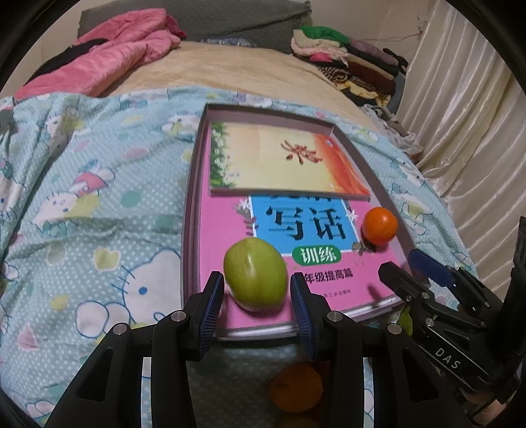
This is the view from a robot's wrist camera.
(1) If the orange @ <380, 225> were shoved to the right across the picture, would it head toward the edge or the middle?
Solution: The edge.
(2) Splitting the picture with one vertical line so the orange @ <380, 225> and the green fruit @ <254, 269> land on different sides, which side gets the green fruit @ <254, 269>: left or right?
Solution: Left.
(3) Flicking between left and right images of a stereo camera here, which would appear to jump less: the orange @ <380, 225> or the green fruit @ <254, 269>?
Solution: The orange.
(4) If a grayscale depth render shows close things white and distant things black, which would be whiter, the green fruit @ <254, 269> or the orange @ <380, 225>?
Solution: The green fruit.
